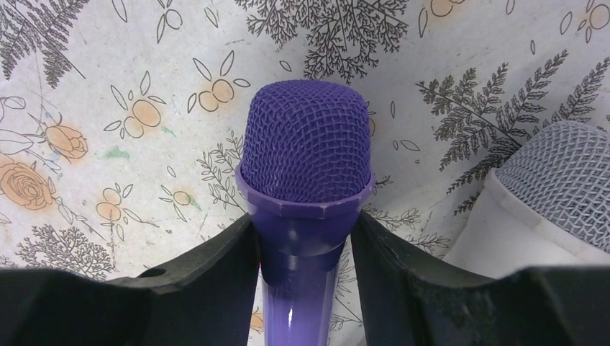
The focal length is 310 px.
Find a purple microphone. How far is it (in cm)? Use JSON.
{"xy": [303, 176], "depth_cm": 9.5}
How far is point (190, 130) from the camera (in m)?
0.14
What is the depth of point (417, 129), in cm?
13.2
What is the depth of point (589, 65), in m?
0.12
